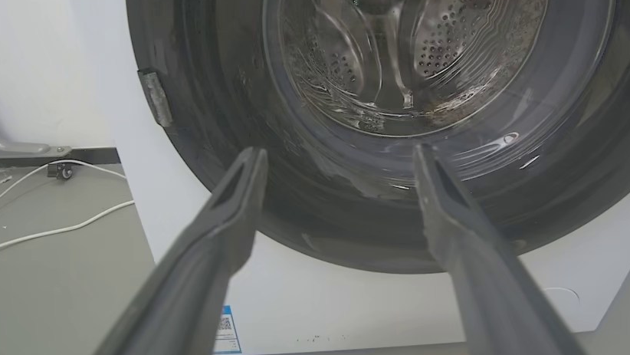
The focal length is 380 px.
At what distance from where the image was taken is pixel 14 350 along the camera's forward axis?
66.2cm

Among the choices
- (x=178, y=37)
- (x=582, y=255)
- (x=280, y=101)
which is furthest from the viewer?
(x=582, y=255)

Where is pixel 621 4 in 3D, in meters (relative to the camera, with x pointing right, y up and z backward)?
(0.255, 0.142, -0.275)

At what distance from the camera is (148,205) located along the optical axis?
41.7 cm

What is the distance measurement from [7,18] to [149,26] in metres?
0.86

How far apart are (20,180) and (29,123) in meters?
0.15

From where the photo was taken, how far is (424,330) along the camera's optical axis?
1.810ft

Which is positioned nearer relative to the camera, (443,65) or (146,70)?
(146,70)

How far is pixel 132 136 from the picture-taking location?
36.8 centimetres

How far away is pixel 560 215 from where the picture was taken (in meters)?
0.37

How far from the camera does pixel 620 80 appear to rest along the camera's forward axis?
0.31 m

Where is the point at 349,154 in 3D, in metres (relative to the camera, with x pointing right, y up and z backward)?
(0.035, 0.024, -0.401)

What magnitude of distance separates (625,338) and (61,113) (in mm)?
1313

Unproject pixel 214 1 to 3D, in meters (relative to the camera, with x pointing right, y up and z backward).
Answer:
(-0.077, 0.135, -0.282)

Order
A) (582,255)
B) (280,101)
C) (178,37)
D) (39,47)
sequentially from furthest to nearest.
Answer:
(39,47), (582,255), (280,101), (178,37)

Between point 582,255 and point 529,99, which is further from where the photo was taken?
point 582,255

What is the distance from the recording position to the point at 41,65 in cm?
93.5

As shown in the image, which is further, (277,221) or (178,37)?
(277,221)

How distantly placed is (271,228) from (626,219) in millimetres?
422

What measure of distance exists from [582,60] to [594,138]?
0.08 m

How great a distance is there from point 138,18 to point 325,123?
0.20 metres

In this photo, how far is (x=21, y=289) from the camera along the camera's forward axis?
2.519 ft

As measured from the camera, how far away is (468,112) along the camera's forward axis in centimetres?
41.2
